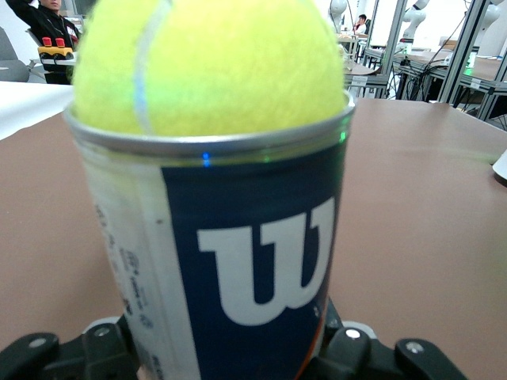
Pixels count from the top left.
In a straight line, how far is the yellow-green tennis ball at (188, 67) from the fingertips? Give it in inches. About 5.3 in
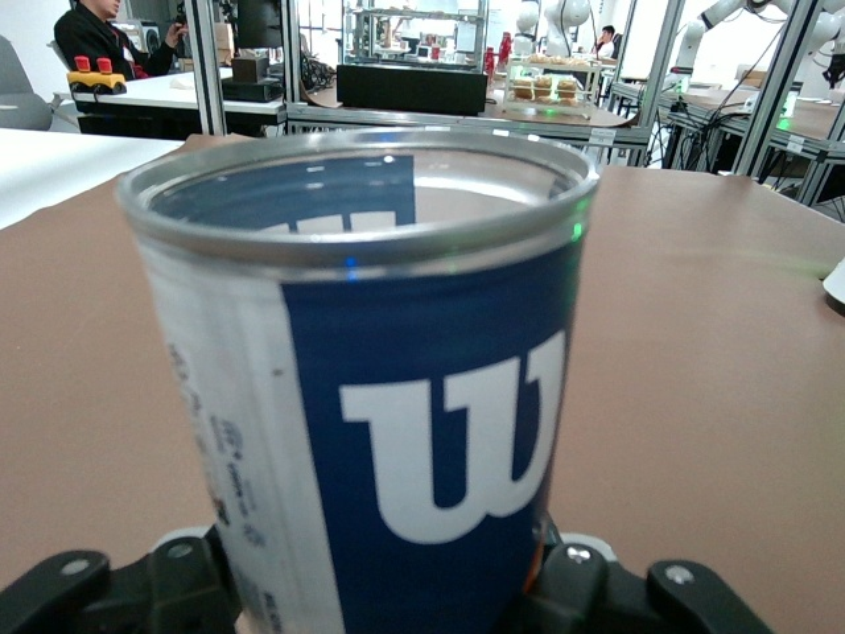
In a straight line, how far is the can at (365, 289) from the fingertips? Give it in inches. About 4.9 in
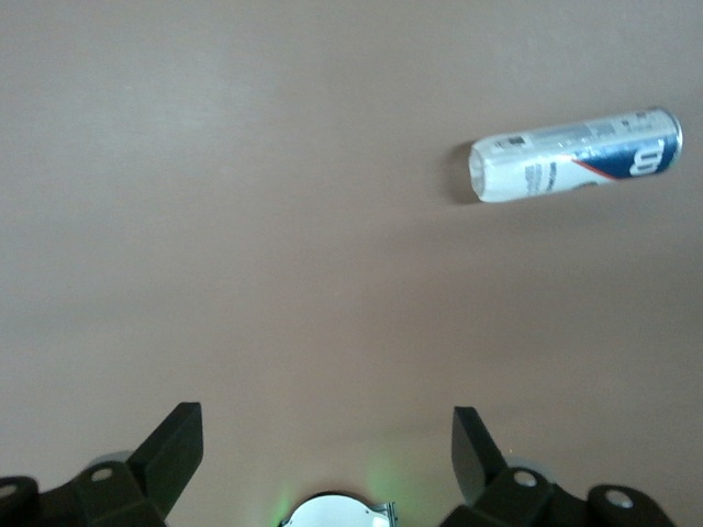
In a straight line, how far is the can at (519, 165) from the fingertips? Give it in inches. About 15.4 in
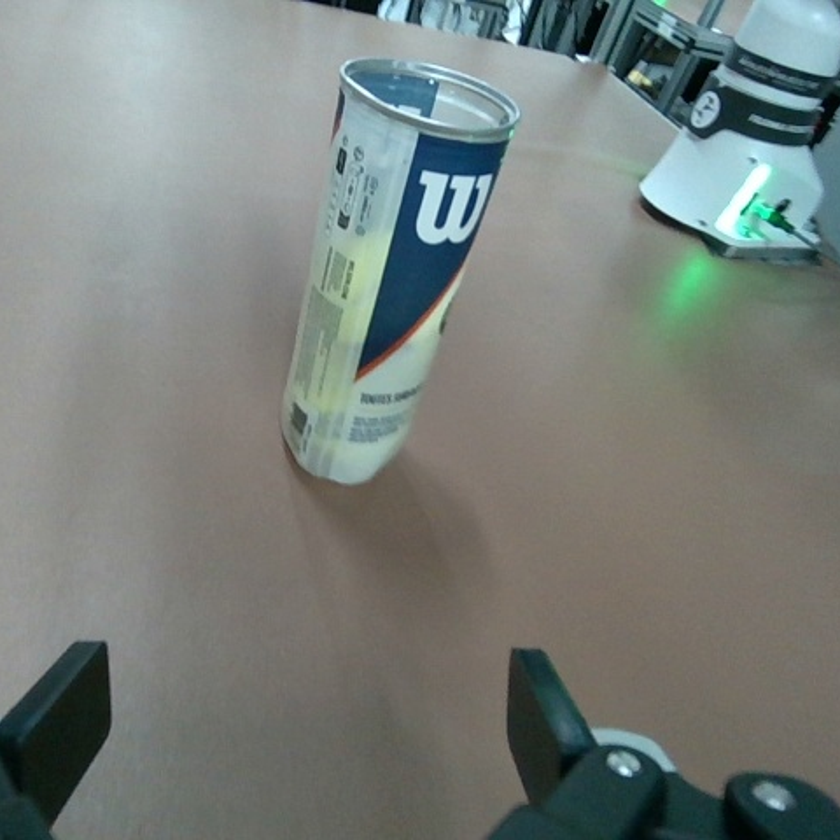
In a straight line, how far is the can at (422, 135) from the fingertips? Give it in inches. About 8.1 in
